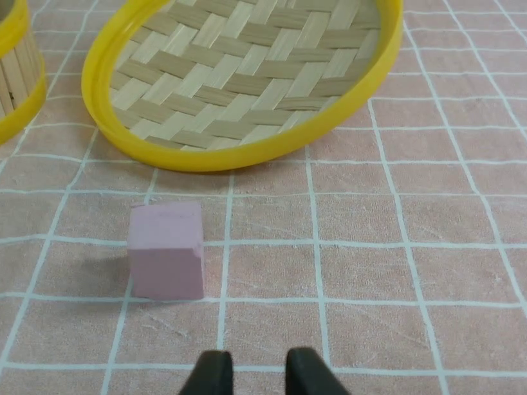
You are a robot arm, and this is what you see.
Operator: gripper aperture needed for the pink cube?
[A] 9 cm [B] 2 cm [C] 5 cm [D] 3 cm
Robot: D
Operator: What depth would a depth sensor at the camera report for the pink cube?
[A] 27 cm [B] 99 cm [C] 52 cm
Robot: A
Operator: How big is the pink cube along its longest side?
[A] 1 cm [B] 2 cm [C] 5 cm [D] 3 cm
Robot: C
